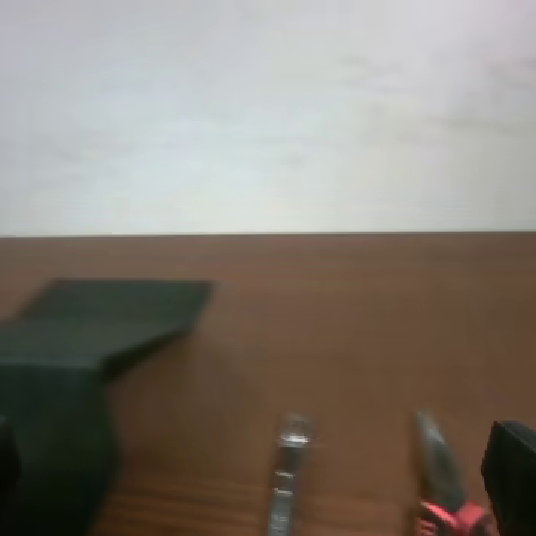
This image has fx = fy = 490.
Prompt: I want to touch the pliers at (x=439, y=474). How should I move, in my own frame? Roughly is fine. Answer in a sentence.
Response: The TCP reaches the pliers at (x=439, y=474) after a tool-frame translation of 0.11 m to the right, 0.15 m down and 0.13 m forward.

Prompt: Sideways adjustment for the container at (x=2, y=372)? Roughly is fine. Answer in a sentence.
Response: Centering the tool tip on the container at (x=2, y=372) calls for a sideways translation of 0.16 m to the left.

Prompt: Horizontal alignment with the wrench at (x=289, y=465) requires moving which way, left or right? Tell me briefly.
Response: Measured against the claw, the wrench at (x=289, y=465) lies right.

Prompt: What depth would a depth sensor at the camera report for the container at (x=2, y=372)? Roughly is fine. Tell me briefly.
Response: The container at (x=2, y=372) sits 0.30 m from the camera.

Prompt: If the hand keeps moving straight where it points, how far until the fingertips are level with the wrench at (x=289, y=465)? Roughly is fine. Answer in a sentence.
Response: The along-axis distance from the fingertips to the wrench at (x=289, y=465) works out to 0.16 m.

Prompt: Which direction, up or down in its own view, must the hand go to point right at the wrench at (x=289, y=465)? Answer in a sentence.
Response: To point right at the wrench at (x=289, y=465), the image-frame shift for the gripper is down.

